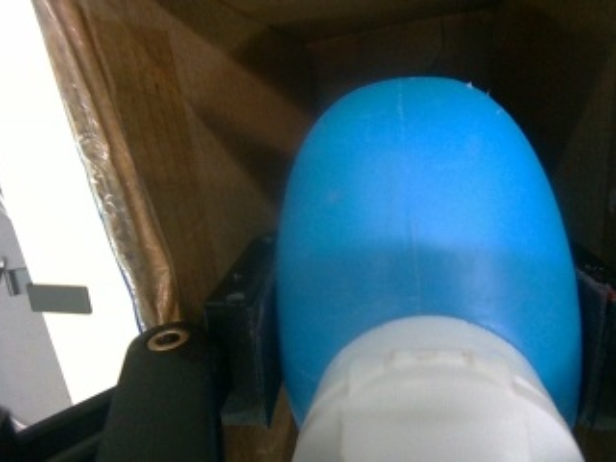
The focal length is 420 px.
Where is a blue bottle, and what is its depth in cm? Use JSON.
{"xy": [422, 233], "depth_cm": 7.0}
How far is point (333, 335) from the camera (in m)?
0.07
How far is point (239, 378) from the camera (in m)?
0.07
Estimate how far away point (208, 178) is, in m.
0.10
